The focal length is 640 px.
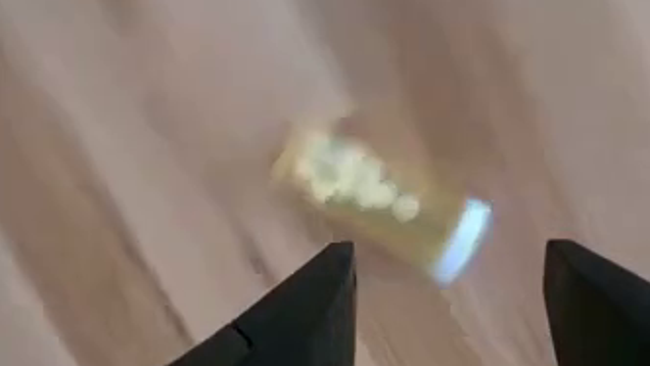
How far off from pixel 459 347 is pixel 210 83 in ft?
0.400

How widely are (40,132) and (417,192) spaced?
5.01 inches

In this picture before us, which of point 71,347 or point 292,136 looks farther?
point 71,347

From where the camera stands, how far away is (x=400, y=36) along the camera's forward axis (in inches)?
7.66

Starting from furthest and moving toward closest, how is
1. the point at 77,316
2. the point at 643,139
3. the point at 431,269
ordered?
the point at 77,316 > the point at 431,269 > the point at 643,139

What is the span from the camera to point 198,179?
8.55 inches

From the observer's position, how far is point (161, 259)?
8.93 inches

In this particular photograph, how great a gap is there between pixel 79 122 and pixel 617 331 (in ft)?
0.619

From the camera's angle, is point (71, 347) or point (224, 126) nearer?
point (224, 126)

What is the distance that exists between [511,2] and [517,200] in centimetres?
6.3

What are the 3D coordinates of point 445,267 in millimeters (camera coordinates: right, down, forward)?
(41, 28, 211)

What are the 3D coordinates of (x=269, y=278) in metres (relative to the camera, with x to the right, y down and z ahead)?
(-0.018, 0.033, 0.222)

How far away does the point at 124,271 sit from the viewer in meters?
0.230

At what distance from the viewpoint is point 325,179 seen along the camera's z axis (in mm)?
204

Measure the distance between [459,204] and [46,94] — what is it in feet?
0.460

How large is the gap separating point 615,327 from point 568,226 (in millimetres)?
133

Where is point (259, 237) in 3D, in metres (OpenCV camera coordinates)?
(-0.021, 0.018, 0.219)

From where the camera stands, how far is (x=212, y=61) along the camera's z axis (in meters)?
0.206

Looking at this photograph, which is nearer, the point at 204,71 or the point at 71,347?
the point at 204,71

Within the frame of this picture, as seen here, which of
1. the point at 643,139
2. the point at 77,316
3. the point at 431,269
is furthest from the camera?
the point at 77,316

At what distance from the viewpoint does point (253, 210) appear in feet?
0.712

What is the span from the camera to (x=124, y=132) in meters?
0.217

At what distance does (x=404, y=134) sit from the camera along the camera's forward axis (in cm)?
20.2
